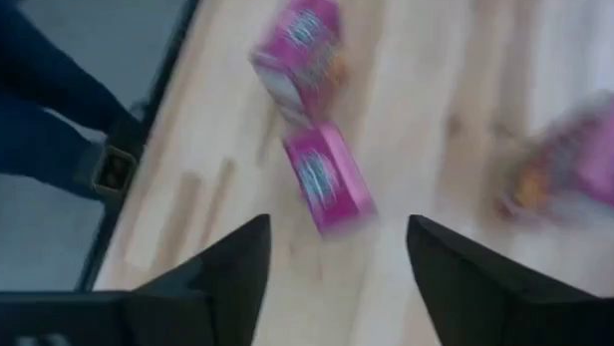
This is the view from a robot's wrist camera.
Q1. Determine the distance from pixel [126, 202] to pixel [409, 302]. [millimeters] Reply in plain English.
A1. Looks like 320 millimetres.

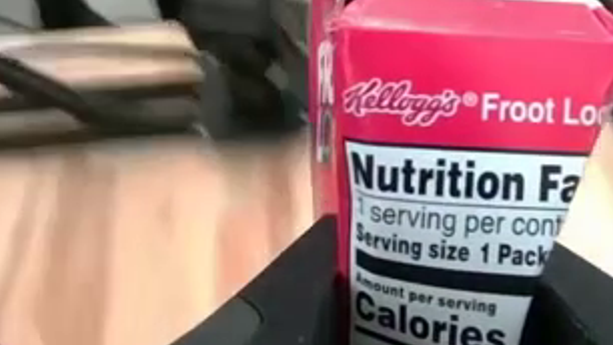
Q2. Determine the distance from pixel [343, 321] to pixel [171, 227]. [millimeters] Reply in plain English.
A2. Looks like 541 millimetres.

